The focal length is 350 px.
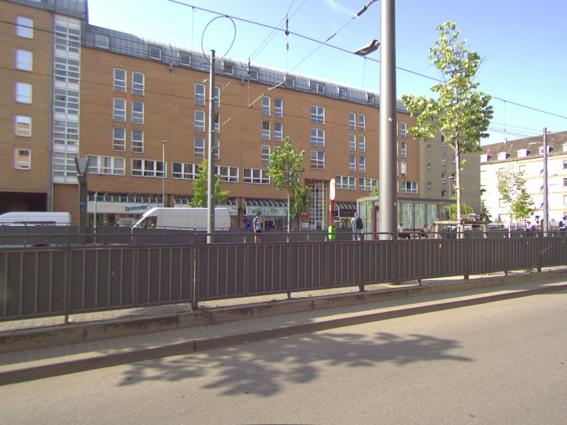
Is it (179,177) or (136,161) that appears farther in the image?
(136,161)

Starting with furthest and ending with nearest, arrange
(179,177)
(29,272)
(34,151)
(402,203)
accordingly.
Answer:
(179,177), (34,151), (402,203), (29,272)

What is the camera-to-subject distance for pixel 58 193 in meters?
31.6

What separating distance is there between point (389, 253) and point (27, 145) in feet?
113

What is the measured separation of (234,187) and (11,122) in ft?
67.0

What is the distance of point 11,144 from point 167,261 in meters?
33.8

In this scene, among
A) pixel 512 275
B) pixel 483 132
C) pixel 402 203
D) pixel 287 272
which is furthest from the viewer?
pixel 402 203

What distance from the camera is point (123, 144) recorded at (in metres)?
33.7

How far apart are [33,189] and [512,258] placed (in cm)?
3494

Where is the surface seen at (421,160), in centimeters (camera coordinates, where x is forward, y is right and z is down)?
(5204, 2047, -741)

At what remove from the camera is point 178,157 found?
35967 mm

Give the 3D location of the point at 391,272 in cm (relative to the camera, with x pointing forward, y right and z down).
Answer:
(628, 195, 103)

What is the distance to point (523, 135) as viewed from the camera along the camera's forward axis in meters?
76.6

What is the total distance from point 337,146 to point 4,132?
3465cm

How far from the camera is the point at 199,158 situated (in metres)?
37.0

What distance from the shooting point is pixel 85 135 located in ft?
105

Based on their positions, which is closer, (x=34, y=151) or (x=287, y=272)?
(x=287, y=272)

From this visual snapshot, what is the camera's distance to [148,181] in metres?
34.5

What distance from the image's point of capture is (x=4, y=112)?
96.3ft

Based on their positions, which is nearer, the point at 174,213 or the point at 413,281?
the point at 413,281

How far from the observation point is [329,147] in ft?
147

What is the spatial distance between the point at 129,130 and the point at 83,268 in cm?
3362

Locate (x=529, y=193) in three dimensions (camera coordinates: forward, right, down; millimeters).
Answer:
(71015, 49798, -3683)
